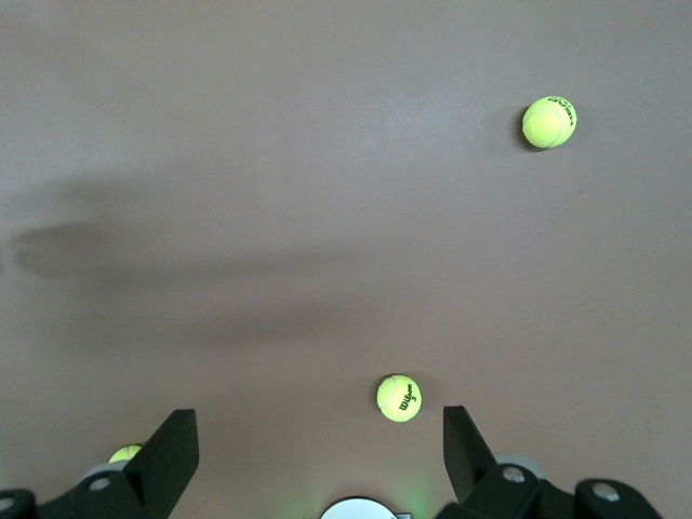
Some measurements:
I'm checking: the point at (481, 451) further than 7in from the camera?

No

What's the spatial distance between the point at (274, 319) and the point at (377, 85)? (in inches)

Close to 15.2in.

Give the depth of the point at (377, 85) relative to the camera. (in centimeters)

That's 59.6cm.

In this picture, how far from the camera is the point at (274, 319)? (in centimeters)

Depth: 67.1cm.

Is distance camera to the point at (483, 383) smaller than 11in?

No

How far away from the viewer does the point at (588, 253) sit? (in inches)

Roughly 24.9in from the viewpoint.

